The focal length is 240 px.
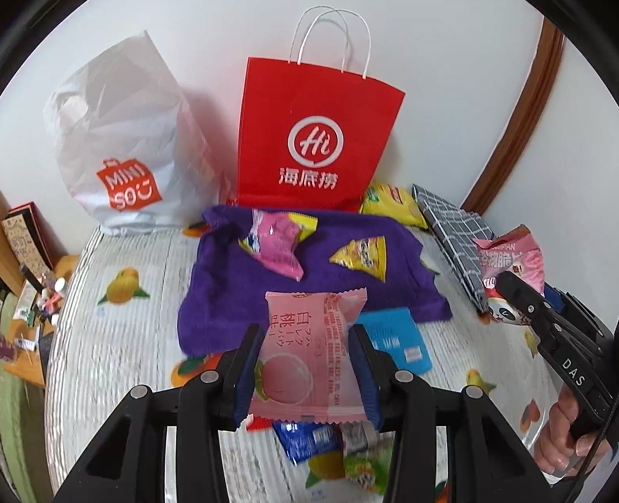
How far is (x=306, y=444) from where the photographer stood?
0.181m

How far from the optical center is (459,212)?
60.4cm

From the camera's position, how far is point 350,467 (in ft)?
0.513

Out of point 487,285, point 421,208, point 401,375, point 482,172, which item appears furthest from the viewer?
point 482,172

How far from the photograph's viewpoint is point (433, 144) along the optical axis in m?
0.496

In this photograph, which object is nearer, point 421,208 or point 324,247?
point 324,247

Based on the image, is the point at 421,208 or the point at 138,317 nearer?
the point at 138,317

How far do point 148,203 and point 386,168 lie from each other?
0.493 metres

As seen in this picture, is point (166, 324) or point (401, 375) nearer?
point (401, 375)

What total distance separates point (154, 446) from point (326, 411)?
73 mm

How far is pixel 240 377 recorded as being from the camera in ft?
0.237

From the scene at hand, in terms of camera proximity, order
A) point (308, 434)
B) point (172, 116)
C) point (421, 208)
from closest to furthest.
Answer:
point (308, 434) < point (172, 116) < point (421, 208)

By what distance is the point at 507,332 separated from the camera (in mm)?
356

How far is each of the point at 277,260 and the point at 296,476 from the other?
0.264 metres

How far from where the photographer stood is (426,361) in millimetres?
231

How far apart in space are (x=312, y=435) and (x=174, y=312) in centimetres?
21.8

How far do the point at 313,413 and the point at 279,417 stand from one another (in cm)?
1.5

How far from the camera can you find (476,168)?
1.860ft

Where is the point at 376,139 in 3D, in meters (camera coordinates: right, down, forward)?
(0.105, -0.178, 0.347)

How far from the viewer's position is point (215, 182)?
370 millimetres

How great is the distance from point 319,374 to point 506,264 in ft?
0.510

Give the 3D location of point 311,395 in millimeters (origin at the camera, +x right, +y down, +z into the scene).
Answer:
(1, 62, 92)

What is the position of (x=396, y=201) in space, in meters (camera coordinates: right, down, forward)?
(0.190, -0.112, 0.503)
